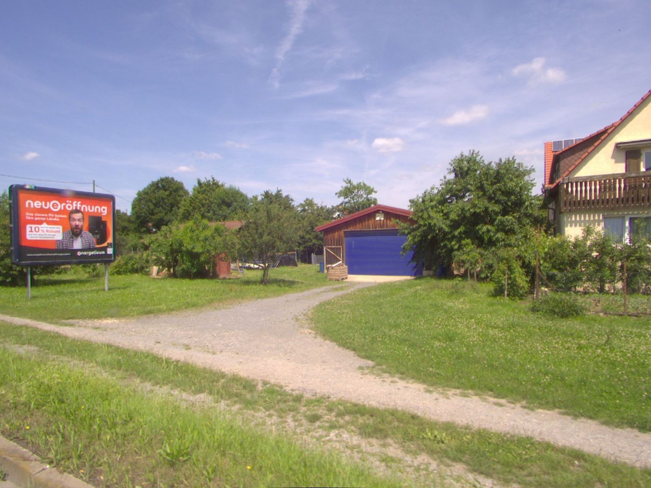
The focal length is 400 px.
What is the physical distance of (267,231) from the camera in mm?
19866

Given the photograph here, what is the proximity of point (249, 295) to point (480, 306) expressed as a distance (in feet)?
30.4

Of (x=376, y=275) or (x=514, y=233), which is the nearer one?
(x=514, y=233)

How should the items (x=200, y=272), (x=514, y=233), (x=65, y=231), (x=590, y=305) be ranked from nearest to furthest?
(x=590, y=305) → (x=65, y=231) → (x=514, y=233) → (x=200, y=272)

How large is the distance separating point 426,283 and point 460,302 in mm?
7183

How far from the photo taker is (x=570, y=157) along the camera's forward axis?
20.1 m

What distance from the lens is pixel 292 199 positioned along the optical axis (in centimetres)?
6750

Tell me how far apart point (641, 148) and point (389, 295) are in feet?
41.1

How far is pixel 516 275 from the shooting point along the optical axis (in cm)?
1362

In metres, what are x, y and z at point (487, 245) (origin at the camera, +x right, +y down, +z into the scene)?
(8.23, 0.06, 20.59)

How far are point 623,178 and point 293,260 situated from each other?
3116 centimetres

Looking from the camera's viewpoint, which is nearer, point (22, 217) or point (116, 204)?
point (22, 217)

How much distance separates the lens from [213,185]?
5732cm

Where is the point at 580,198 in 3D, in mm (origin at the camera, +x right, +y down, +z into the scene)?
(11444, -1969, 18324)

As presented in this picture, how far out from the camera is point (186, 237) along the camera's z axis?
73.4 ft

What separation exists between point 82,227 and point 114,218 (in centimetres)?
144

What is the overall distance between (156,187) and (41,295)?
50.2 m

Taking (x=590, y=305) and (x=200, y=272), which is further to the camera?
(x=200, y=272)

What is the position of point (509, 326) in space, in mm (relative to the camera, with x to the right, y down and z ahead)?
(3950, 1721, 8693)

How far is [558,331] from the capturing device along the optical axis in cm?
841

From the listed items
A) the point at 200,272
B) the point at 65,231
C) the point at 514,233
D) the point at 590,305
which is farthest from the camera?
the point at 200,272

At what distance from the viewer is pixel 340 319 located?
10300 millimetres

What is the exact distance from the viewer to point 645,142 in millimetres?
17190
